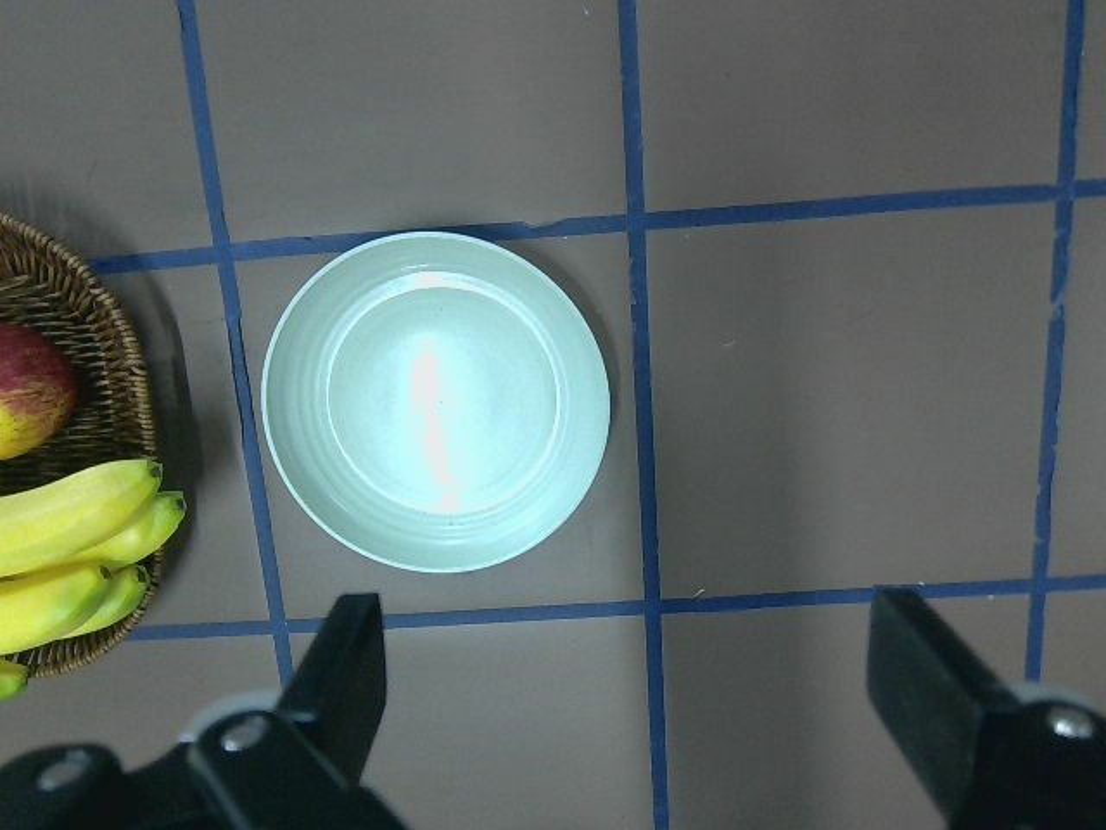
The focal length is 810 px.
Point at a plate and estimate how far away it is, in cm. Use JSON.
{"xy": [436, 396], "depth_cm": 47.3}
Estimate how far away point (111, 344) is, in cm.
45.8
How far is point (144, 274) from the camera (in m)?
0.469
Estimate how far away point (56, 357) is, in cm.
44.4
